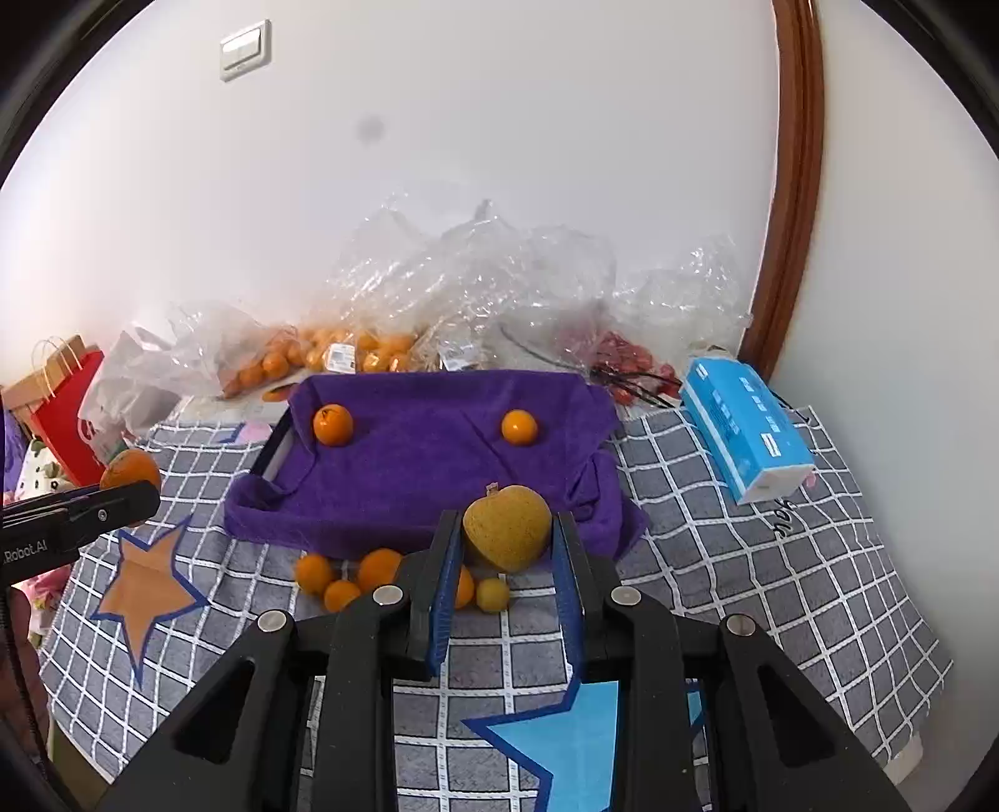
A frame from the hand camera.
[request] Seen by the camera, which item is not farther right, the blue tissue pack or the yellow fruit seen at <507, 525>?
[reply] the yellow fruit
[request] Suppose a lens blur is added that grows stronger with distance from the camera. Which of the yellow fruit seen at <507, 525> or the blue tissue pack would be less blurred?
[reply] the yellow fruit
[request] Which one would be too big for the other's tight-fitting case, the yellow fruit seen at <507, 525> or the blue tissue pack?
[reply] the blue tissue pack
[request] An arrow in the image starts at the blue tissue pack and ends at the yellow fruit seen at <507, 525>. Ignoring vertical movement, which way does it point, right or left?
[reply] left
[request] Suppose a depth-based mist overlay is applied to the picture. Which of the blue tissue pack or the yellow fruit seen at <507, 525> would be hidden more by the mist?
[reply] the blue tissue pack
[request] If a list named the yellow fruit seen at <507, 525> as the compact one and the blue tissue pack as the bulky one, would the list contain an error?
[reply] no
